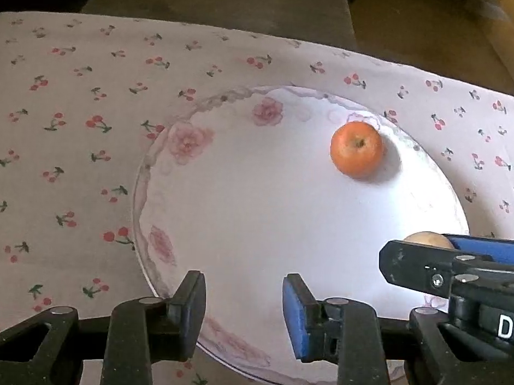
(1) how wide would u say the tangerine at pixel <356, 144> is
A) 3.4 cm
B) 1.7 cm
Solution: A) 3.4 cm
